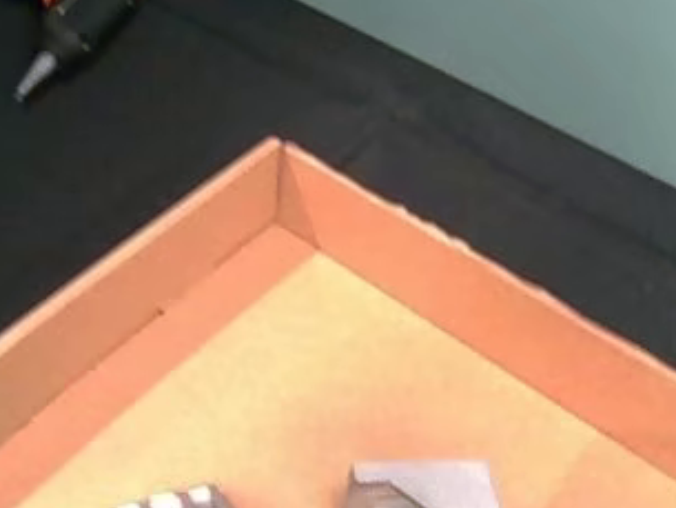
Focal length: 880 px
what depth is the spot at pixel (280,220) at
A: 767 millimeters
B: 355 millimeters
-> B
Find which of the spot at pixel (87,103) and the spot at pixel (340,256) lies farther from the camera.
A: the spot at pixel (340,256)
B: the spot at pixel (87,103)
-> B
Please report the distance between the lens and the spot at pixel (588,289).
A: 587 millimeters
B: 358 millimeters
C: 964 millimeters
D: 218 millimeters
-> B
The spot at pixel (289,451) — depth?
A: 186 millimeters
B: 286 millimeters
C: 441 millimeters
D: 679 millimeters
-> B
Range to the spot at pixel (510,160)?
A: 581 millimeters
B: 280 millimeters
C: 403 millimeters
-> C
